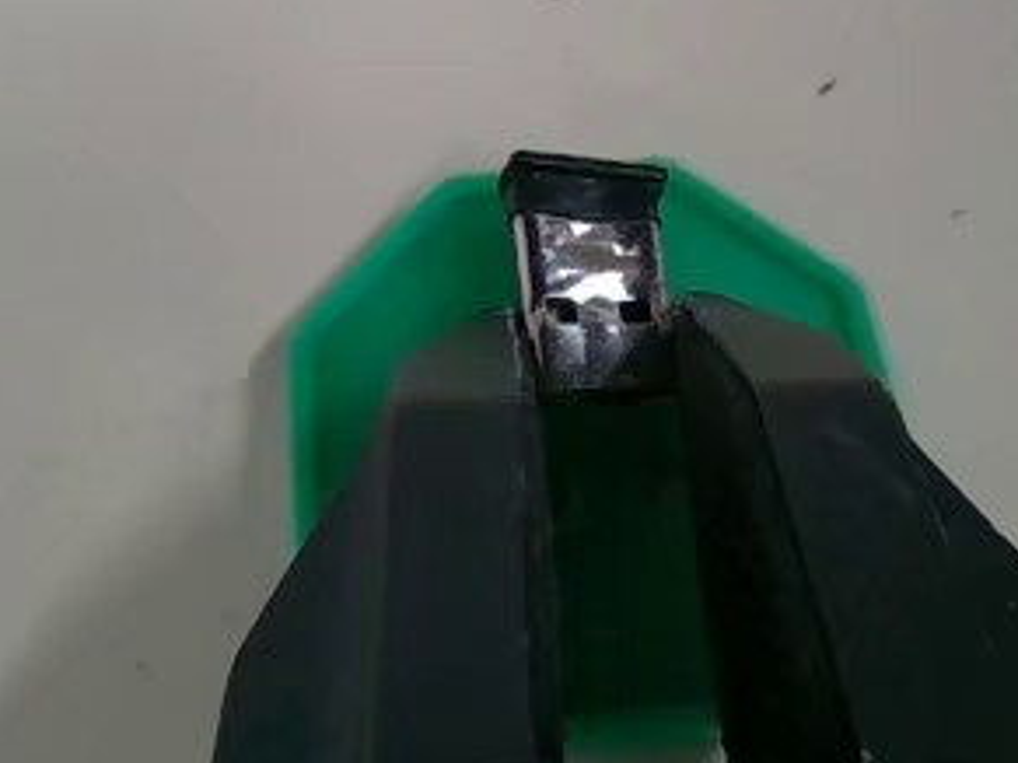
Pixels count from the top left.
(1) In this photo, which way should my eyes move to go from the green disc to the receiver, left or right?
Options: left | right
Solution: right
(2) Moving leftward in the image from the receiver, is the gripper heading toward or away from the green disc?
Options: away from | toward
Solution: toward
